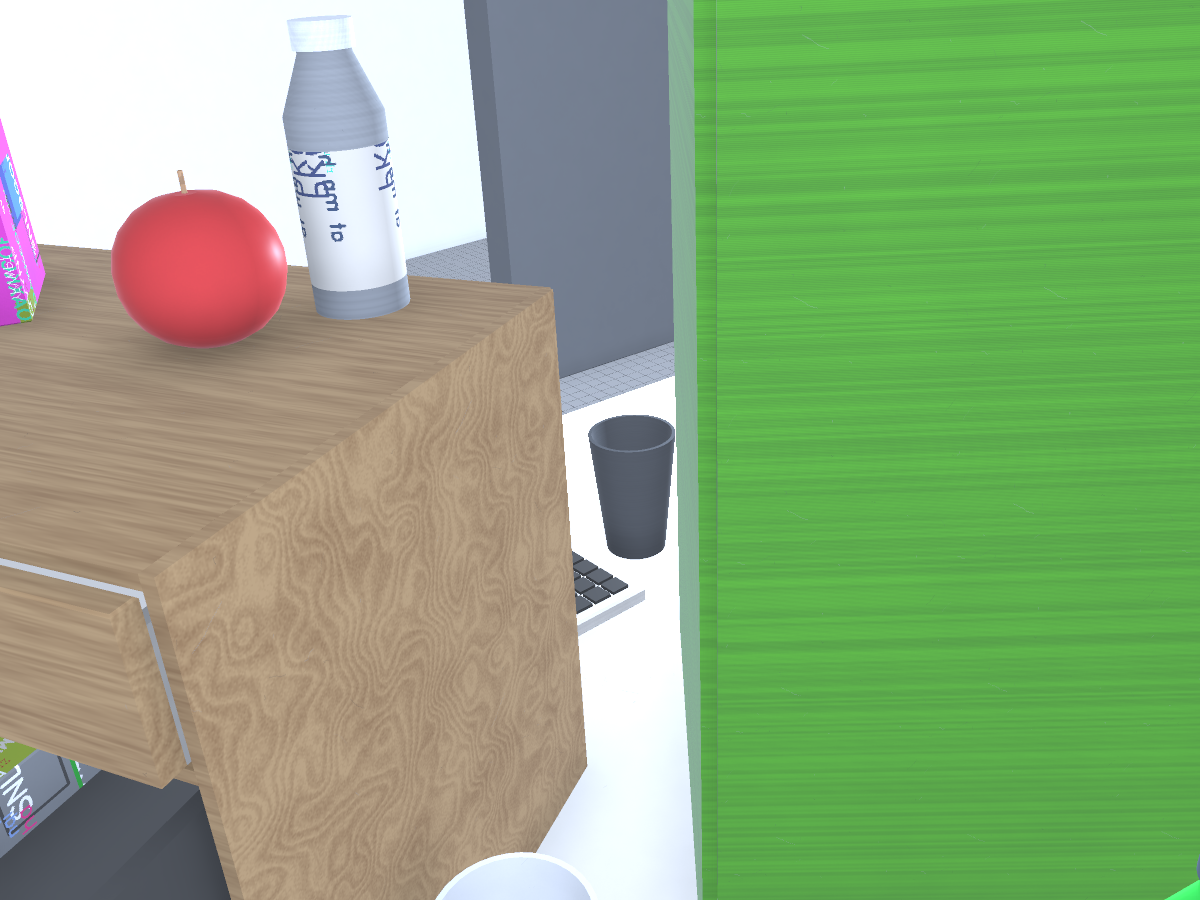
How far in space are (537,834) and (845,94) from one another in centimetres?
47.3

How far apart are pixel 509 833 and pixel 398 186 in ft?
12.141

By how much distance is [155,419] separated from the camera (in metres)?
0.442

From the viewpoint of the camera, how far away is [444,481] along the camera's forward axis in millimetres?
490

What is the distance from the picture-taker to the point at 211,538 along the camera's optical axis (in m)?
0.353

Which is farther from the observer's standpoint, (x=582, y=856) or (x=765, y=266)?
(x=582, y=856)

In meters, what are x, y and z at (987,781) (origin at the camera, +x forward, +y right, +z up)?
(0.491, 0.177, -0.151)

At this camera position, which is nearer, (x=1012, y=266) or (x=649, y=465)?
(x=1012, y=266)

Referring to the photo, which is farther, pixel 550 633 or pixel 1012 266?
pixel 550 633

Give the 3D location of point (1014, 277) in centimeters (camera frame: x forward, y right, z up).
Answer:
(38.5, 14.8, 6.2)

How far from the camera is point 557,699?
2.139ft

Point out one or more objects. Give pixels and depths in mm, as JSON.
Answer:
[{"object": "cup", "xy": [633, 481], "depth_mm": 898}]

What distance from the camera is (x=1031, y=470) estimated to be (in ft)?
1.375

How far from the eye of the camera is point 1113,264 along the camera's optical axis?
1.252ft

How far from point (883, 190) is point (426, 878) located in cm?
38.3

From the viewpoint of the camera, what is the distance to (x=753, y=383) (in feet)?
1.332

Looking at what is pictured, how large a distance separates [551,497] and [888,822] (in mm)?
241

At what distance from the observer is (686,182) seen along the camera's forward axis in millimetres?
450
